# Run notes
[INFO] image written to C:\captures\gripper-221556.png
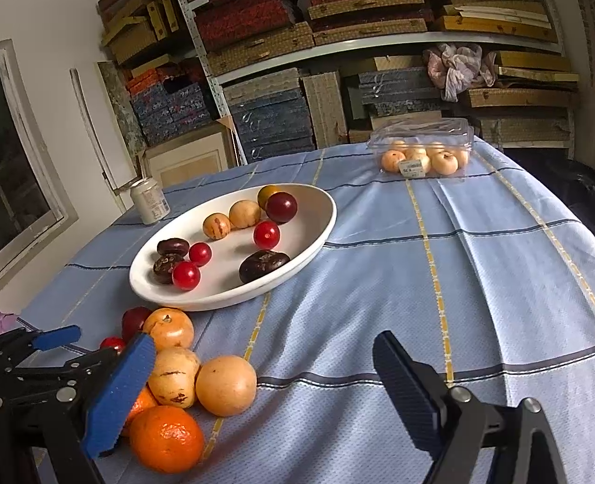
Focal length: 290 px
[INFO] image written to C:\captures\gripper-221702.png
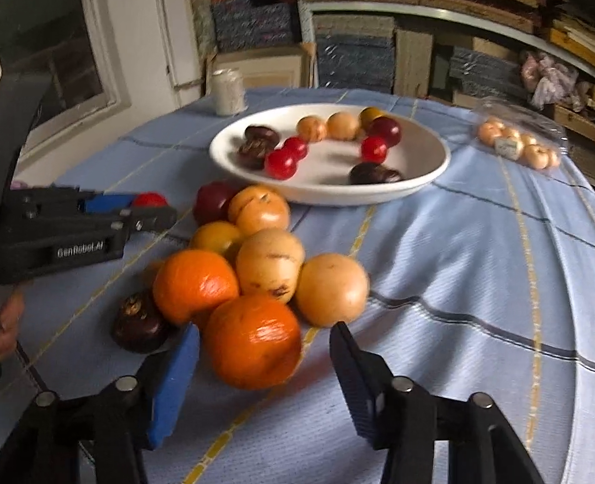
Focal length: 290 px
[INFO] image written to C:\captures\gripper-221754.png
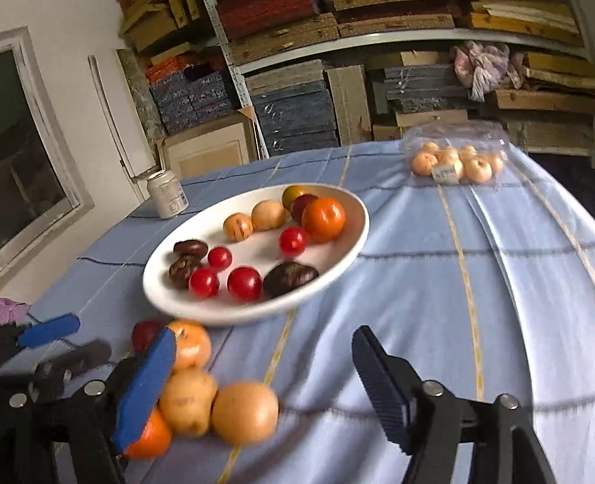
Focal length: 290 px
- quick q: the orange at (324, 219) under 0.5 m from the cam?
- yes
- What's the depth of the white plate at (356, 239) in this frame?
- 0.259 m
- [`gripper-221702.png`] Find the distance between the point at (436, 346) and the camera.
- 0.142 m
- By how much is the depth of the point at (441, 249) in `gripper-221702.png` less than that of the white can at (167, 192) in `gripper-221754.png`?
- 0.295 m
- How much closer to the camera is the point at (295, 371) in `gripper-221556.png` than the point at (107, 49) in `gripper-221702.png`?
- 0.764 m
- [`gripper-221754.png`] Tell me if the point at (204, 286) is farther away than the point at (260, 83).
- no
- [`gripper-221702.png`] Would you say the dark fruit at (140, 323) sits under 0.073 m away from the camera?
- no
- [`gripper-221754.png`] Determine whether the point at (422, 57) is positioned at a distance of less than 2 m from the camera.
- yes
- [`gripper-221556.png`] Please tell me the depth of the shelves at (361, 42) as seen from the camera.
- 1.034 m
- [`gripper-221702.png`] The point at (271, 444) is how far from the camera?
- 0.107 m
